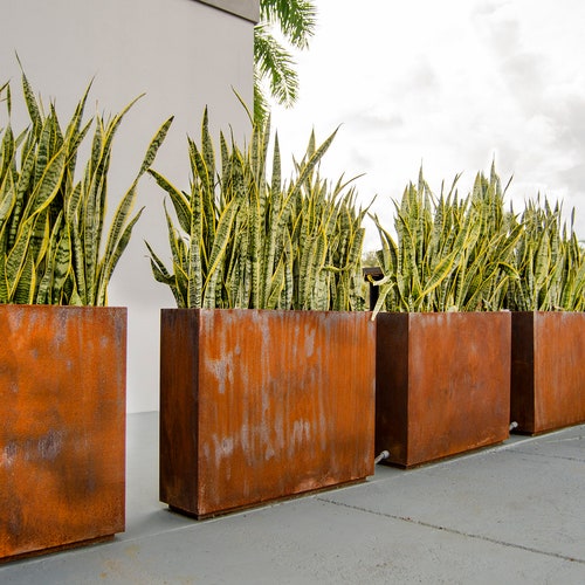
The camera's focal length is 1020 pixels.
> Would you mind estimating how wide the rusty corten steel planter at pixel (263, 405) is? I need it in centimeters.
approx. 98.0 cm
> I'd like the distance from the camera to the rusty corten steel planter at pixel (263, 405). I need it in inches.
approx. 170.8 in
